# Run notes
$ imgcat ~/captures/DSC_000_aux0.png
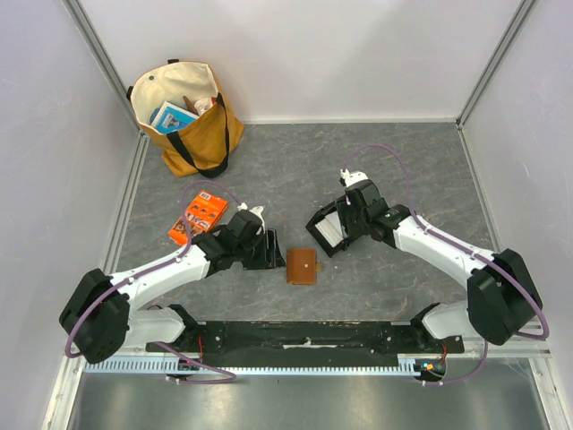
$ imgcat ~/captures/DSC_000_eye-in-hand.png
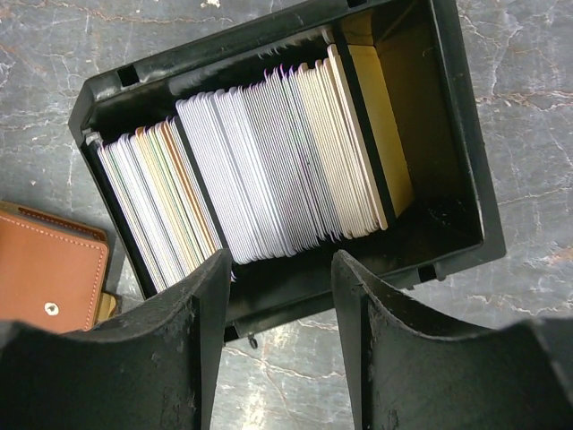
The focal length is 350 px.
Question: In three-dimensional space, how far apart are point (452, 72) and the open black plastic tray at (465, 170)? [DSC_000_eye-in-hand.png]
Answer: 0.038 m

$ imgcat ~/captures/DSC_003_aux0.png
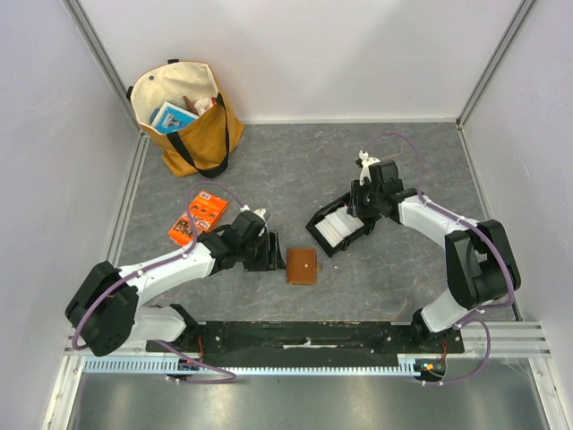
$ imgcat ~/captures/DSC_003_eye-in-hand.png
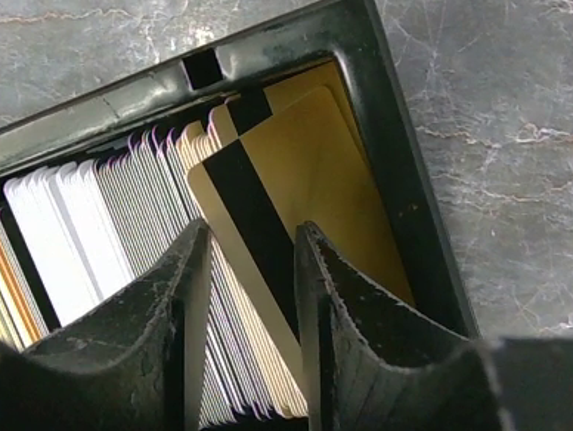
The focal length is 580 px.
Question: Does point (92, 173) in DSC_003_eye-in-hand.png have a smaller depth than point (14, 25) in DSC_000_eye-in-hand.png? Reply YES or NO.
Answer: YES

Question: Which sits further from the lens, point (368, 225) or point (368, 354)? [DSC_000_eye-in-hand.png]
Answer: point (368, 225)

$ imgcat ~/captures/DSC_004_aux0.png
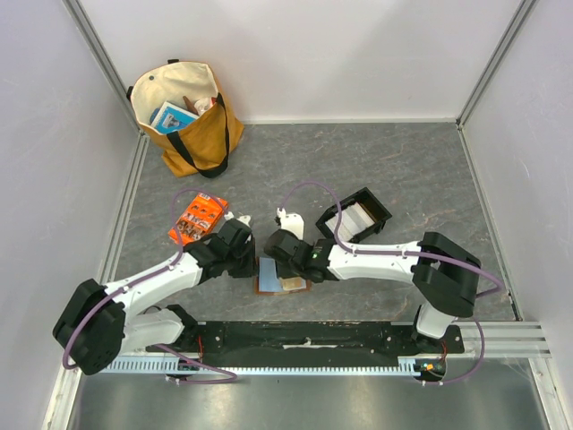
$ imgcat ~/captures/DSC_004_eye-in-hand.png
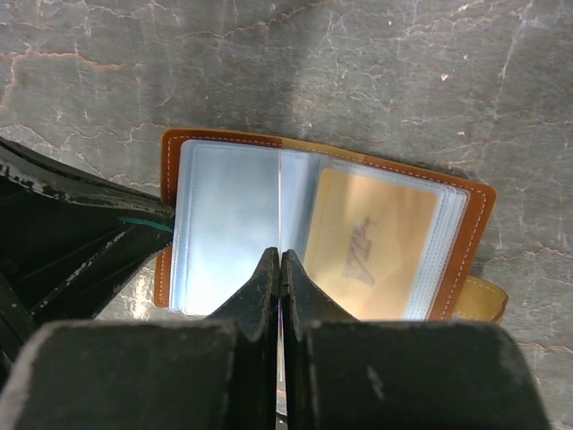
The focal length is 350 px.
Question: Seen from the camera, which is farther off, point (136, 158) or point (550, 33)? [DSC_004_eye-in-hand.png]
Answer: point (136, 158)

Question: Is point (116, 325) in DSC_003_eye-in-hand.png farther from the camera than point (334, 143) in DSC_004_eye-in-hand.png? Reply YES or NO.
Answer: NO

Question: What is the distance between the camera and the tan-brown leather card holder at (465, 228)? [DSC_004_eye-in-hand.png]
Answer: 0.157 m

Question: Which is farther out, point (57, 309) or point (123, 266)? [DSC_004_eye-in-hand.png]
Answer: point (123, 266)

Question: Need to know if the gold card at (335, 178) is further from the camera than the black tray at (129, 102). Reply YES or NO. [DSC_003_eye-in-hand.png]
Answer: YES

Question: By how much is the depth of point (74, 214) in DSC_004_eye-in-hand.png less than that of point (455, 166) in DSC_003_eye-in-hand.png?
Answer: 0.063 m

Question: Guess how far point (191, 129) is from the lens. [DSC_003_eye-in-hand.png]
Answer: 0.151 m

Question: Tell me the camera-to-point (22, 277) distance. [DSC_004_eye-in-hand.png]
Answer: 0.118 m

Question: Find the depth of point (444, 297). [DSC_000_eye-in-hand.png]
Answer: 0.234 m

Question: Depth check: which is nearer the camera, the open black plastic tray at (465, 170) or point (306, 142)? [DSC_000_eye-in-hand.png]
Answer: the open black plastic tray at (465, 170)

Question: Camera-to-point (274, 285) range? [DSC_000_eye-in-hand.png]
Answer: 0.170 m

